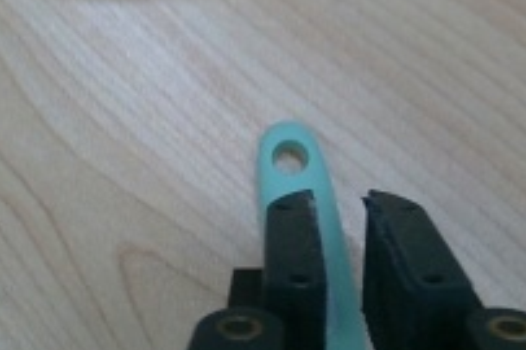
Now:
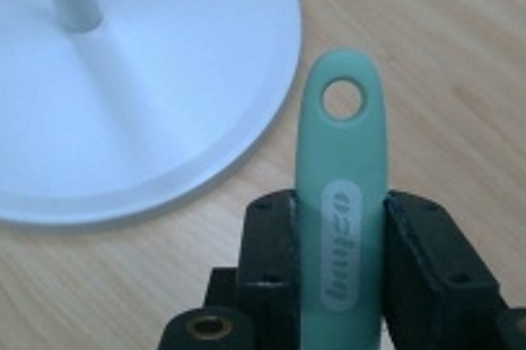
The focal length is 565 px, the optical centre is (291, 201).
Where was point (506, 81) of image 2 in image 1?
out of view
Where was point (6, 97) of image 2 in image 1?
out of view
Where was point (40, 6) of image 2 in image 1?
out of view
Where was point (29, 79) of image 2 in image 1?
out of view
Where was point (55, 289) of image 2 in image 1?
[91, 67]
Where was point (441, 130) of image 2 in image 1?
out of view
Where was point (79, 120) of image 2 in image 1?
out of view
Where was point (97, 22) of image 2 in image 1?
out of view
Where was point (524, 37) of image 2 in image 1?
out of view
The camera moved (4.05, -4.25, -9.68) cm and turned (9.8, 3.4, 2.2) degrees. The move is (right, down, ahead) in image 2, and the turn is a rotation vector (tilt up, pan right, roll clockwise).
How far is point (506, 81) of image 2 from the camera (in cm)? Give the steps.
Same point in image 1: out of view, so can't triangulate
Depth ≈ 28.4 cm
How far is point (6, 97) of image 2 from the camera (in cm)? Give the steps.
Same point in image 1: out of view, so can't triangulate
Depth ≈ 24.8 cm
